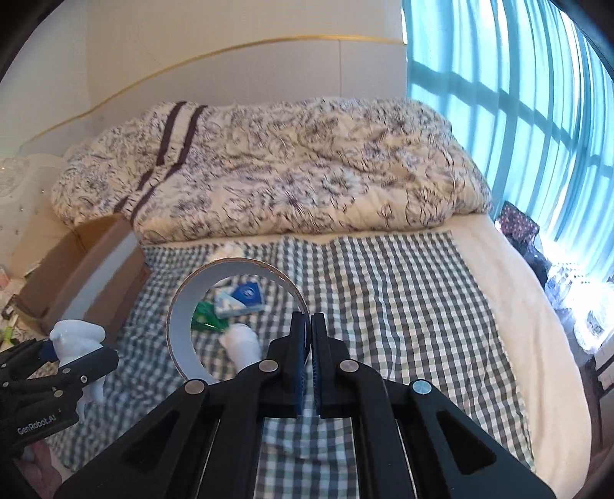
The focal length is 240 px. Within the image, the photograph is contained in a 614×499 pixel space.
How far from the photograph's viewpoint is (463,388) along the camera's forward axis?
20.8 centimetres

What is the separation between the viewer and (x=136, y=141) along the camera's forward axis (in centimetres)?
63.8

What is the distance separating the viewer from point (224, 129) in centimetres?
76.1

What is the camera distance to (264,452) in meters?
0.183

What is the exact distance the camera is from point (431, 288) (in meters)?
0.334

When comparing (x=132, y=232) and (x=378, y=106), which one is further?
(x=378, y=106)

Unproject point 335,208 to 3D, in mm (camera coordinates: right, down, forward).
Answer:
(56, -95, 452)

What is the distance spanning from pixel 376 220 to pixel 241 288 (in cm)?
27.4

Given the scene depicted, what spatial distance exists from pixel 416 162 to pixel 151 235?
65.5 cm

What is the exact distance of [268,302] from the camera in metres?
0.351

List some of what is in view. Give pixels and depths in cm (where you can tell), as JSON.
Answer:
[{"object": "cardboard tape ring", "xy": [184, 334]}, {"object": "green packet", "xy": [205, 317], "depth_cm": 31.3}]

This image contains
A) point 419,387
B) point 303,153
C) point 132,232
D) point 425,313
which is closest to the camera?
point 419,387

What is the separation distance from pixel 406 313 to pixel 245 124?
0.756 meters

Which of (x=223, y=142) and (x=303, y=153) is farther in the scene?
(x=223, y=142)

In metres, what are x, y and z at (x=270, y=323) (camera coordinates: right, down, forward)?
(-0.050, 0.091, 0.320)

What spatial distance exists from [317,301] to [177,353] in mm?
245

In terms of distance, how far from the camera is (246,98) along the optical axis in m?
0.941

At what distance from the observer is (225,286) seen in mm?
355
